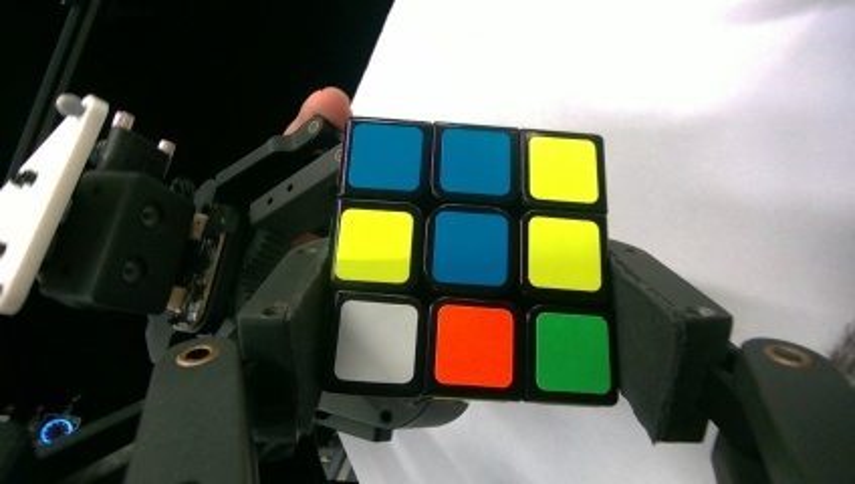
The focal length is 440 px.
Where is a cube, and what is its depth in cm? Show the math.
Location: (474, 259)
Opposite edges: (334, 255), (606, 267)
Apparent size = √((606 − 334)² + (267 − 255)²) = 272 px
Real size ≈ 5.3 cm
Distance = focal length × real size / apparent size = 440 × 5.3 / 272 = 8.6 cm
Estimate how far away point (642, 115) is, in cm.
15.5
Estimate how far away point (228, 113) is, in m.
0.983
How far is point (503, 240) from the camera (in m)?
0.087
